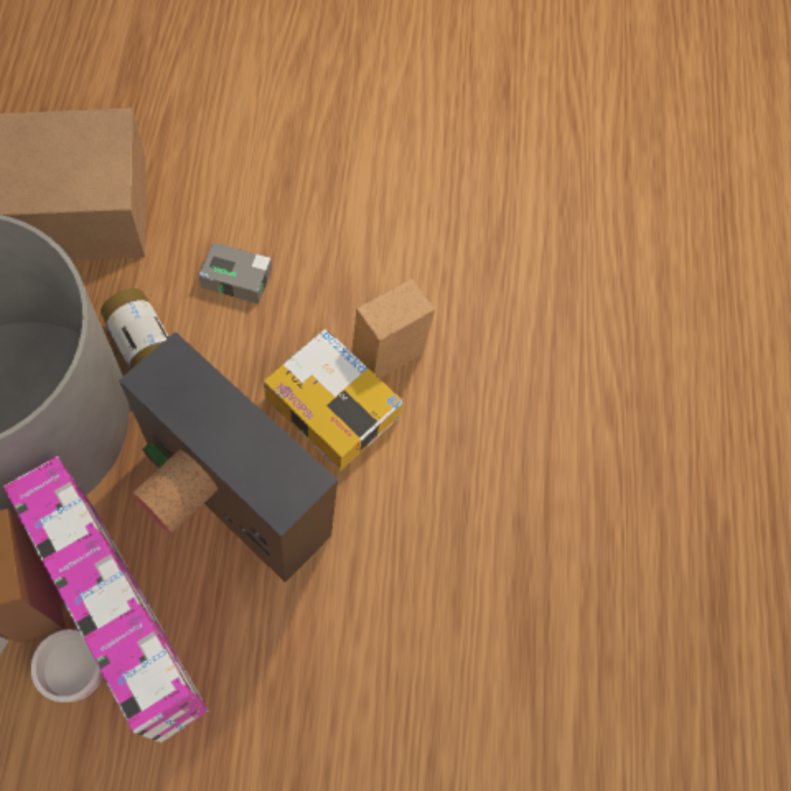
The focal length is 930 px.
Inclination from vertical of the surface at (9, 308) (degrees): 0
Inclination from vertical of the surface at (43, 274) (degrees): 0
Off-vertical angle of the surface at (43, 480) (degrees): 90
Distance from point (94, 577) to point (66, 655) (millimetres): 138
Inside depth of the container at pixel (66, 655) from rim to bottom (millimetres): 20
